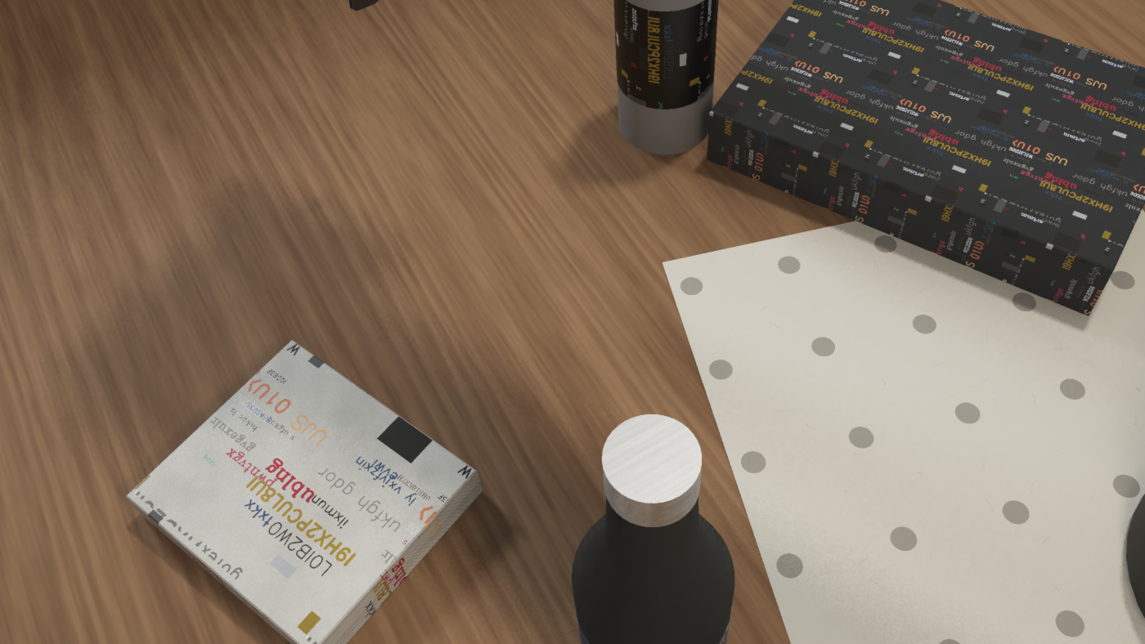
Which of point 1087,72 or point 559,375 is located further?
point 1087,72

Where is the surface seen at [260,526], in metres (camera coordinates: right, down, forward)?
(-0.155, 0.102, 0.566)

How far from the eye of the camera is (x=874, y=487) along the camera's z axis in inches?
22.95

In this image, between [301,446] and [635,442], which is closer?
[635,442]

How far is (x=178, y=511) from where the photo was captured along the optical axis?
0.57 meters

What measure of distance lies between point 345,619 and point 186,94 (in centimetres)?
41.2

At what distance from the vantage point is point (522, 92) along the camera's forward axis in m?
0.76

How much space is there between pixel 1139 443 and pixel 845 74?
0.27 meters

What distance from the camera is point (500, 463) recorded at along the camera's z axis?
605mm

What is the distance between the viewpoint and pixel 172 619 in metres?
0.57

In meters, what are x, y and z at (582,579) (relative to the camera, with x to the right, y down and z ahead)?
(0.004, 0.092, 0.409)

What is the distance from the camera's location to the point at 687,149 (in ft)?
2.37

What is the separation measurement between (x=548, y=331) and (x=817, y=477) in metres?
0.17

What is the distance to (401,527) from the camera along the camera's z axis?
56.1cm

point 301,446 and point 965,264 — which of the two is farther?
point 965,264

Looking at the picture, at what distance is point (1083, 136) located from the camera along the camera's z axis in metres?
0.65

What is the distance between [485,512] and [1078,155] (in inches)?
15.15

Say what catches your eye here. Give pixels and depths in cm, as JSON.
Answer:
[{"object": "box", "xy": [307, 498], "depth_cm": 57.3}]
